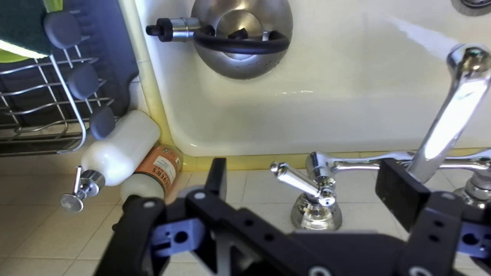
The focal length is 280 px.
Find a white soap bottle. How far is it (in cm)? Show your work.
Pixel: (113, 156)
Opposite edges: (91, 144), (123, 180)
Size in pixels = √((123 - 91)² + (180 - 144)²) = 48 px
Real size ≈ 6.7 cm
Distance = focal length × real size / size in pixels = 280 × 6.7 / 48 = 39.1 cm
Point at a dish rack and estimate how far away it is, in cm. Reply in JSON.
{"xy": [45, 118], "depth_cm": 46.8}
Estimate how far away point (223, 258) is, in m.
0.099
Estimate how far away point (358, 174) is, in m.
0.479
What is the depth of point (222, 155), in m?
0.545
